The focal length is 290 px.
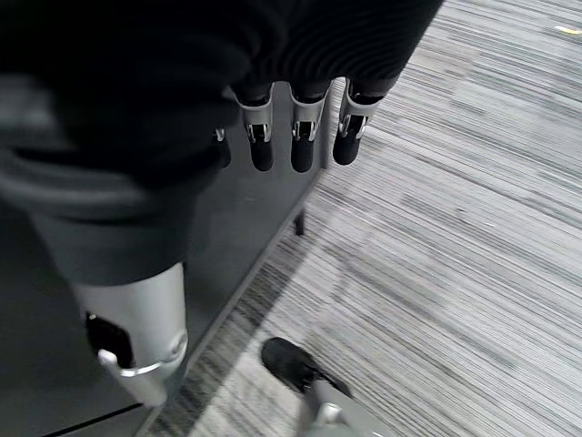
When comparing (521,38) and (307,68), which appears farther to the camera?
(521,38)

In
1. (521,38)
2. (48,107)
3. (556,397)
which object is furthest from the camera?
(521,38)

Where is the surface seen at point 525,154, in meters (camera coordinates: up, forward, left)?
(0.182, 0.682, -0.587)

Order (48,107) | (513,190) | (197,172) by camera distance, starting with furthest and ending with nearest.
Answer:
(513,190)
(197,172)
(48,107)

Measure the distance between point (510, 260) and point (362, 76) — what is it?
0.690m

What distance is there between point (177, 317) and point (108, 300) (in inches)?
0.84

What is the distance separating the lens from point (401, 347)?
56.0 centimetres

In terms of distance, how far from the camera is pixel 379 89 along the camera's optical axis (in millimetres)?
106

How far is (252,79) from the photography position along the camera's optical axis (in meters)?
0.085

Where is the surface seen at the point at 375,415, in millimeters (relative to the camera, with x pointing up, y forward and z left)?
(-334, 523, -177)

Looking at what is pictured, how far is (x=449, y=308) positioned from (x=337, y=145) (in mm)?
550

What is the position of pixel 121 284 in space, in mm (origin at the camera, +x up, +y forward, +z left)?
(-13, 68, 37)

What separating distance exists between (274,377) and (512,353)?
0.449 meters

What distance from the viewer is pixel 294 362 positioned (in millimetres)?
542

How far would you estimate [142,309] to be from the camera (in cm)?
7.5

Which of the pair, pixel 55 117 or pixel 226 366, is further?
pixel 226 366

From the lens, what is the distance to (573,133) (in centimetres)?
68.6

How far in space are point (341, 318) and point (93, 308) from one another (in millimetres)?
577

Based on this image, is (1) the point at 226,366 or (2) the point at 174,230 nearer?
(2) the point at 174,230

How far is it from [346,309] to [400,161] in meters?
0.394

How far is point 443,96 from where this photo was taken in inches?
30.45

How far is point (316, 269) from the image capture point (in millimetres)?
642

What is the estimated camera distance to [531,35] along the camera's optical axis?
80.9 cm
